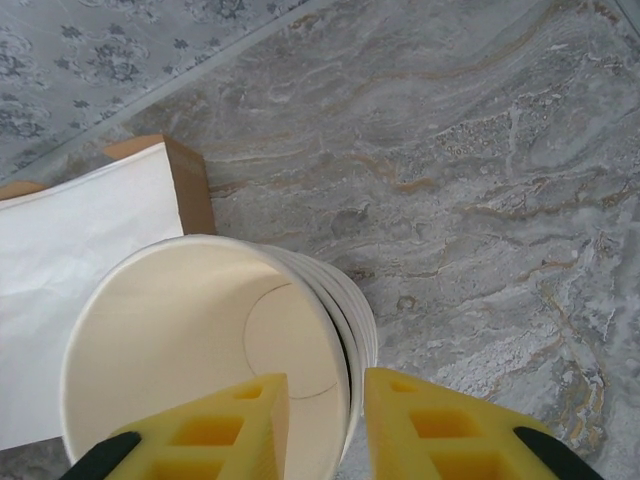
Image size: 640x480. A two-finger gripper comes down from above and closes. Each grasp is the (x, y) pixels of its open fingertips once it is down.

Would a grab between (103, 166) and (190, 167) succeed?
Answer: Yes

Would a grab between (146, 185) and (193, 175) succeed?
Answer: Yes

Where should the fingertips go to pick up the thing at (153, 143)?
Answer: [[130, 175], [188, 157]]

